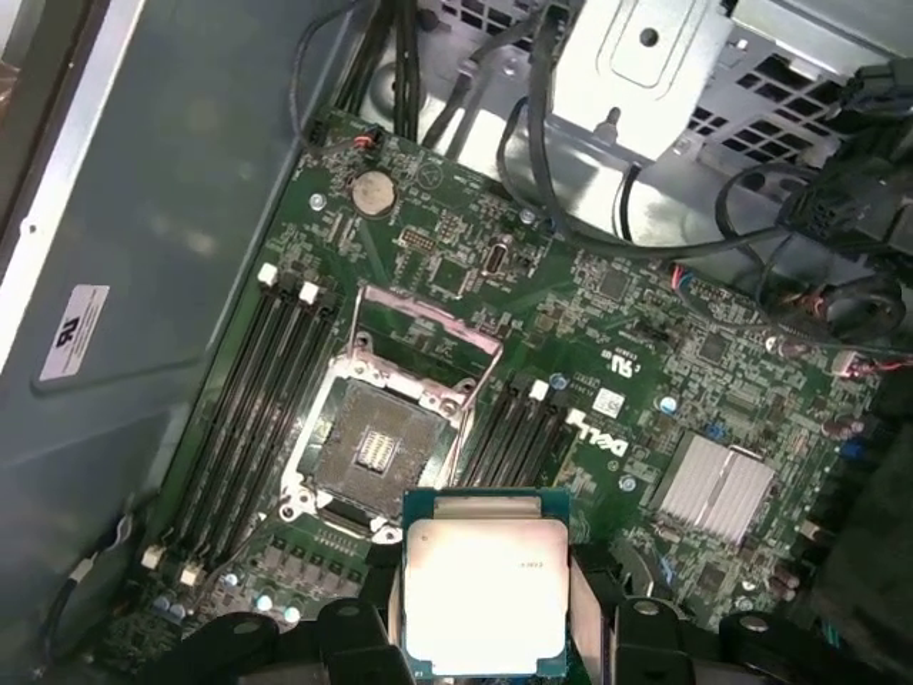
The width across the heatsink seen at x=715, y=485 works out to 4.7 cm.
